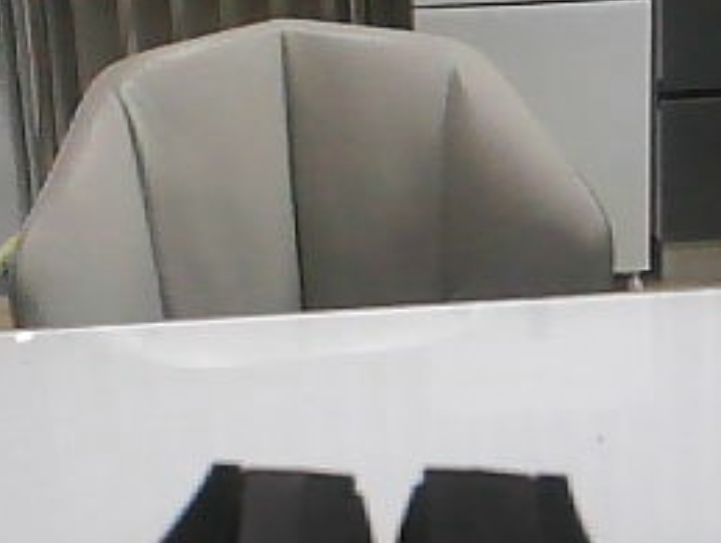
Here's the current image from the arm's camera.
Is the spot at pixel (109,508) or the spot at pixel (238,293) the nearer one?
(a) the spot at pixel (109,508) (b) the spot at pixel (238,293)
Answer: (a) the spot at pixel (109,508)
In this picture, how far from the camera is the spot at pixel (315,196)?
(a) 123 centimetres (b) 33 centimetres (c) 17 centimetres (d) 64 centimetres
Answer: (a) 123 centimetres
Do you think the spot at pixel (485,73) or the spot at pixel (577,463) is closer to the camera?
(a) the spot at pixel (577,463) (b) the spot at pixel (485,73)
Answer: (a) the spot at pixel (577,463)
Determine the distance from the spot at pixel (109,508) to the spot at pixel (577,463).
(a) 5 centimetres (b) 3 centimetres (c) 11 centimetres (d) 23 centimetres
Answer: (d) 23 centimetres
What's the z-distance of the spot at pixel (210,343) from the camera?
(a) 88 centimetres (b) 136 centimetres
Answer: (a) 88 centimetres
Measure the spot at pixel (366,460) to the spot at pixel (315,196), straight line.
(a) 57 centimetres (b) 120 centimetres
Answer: (a) 57 centimetres
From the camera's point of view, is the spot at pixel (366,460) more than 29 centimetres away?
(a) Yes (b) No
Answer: (a) Yes
